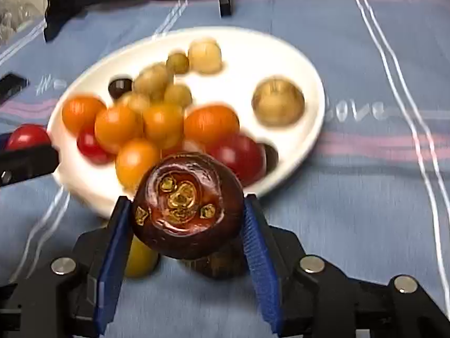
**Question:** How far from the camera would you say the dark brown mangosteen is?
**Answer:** Approximately 10.7 cm

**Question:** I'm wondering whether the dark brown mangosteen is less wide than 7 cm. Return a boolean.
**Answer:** True

